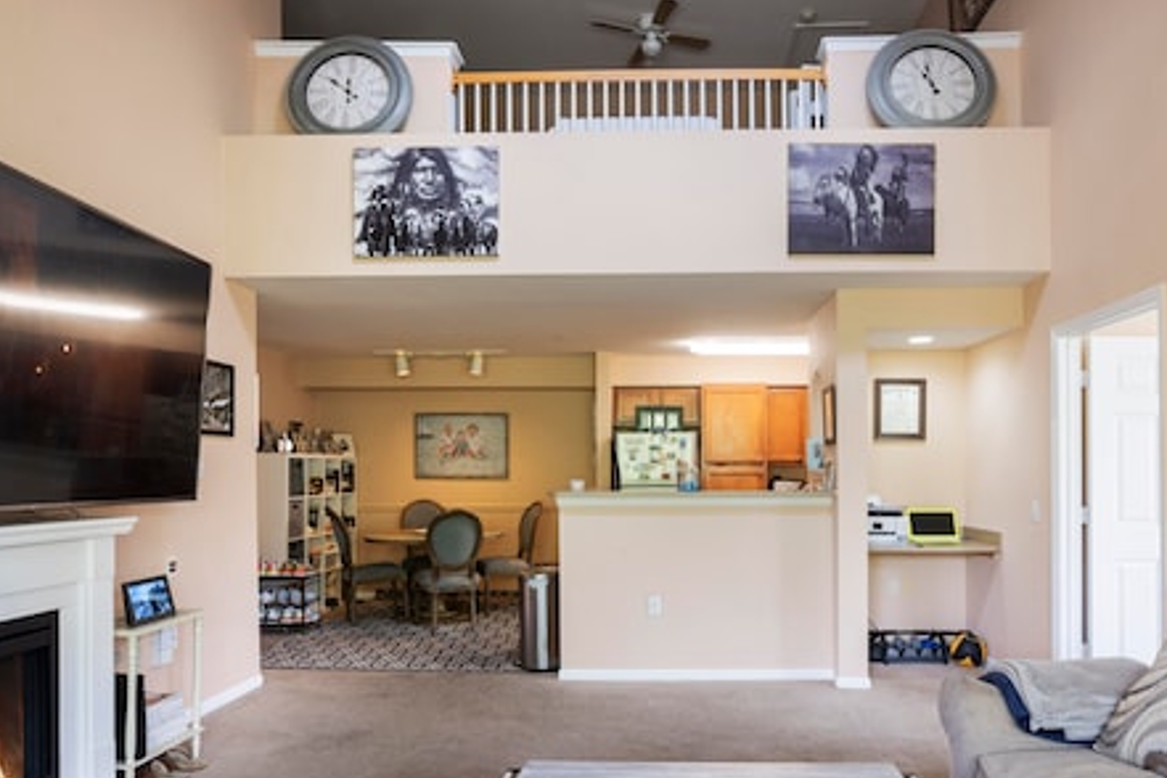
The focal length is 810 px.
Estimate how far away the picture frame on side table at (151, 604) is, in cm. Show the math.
Edge pixels: (123, 606), (174, 596)
True span ≈ 21.4 cm
Span in pixels = √((174 − 123)² + (606 − 596)²) = 52 px
Depth = focal length × true span / span in pixels = 810 × 21.4 / 52 = 333.3 cm
